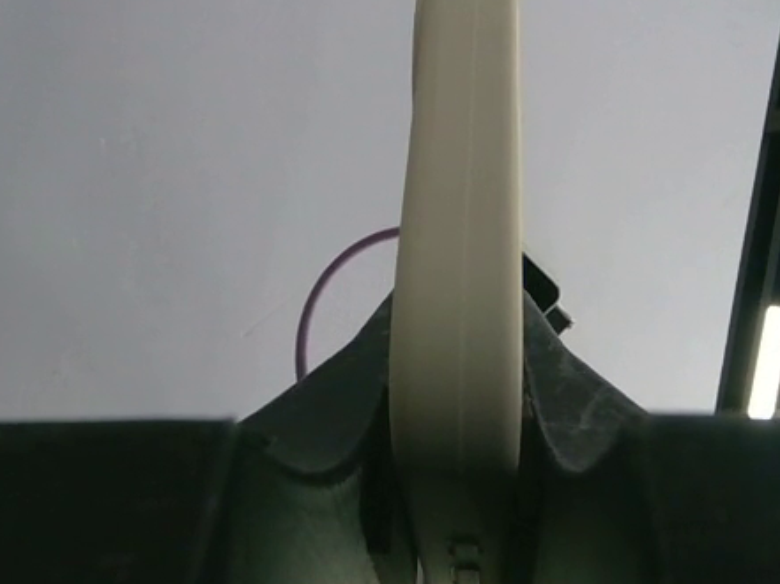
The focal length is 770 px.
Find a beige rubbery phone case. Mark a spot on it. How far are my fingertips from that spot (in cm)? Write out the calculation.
Where the fingertips would meet: pixel (454, 292), depth: about 14.9 cm
Beige rubbery phone case: pixel (457, 294), depth: about 8.2 cm
Forward = object depth - fingertip depth = 8.2 - 14.9 = -6.7 cm
Right of the fingertips: about 0.2 cm
Down from the fingertips: about -0.8 cm
Total distance = sqrt(forward^2 + right^2 + down^2) = sqrt((-6.7)^2 + 0.2^2 + (-0.8)^2) = 6.8 cm
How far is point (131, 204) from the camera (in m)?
0.78
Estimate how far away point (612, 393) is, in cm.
9.0
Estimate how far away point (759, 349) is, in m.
2.60
